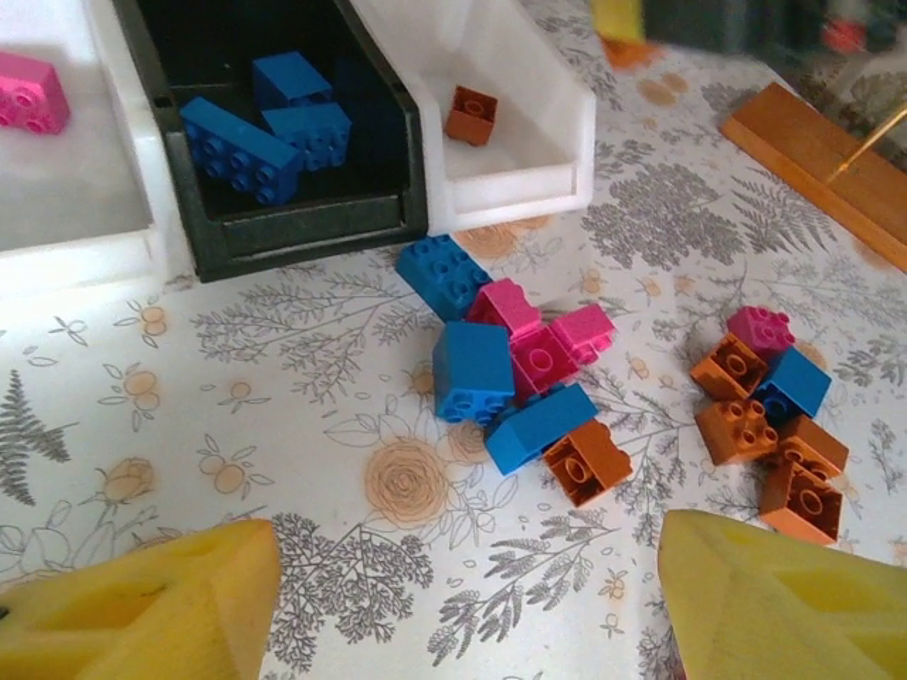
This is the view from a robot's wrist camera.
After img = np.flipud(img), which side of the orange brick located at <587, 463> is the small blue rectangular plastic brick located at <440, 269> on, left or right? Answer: left
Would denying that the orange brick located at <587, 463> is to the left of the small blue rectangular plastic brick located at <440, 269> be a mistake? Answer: no
